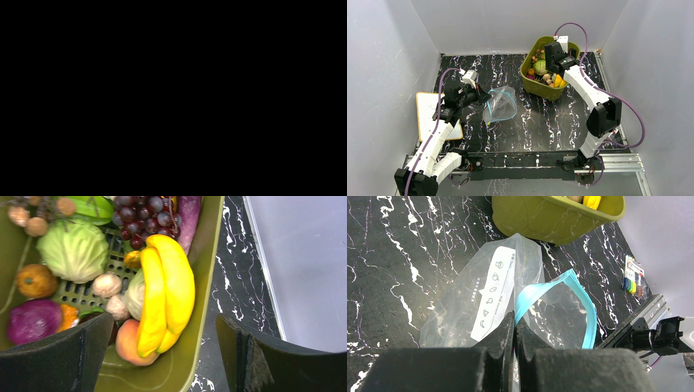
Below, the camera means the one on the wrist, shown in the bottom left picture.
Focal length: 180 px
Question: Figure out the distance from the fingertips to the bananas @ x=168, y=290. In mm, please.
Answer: 67

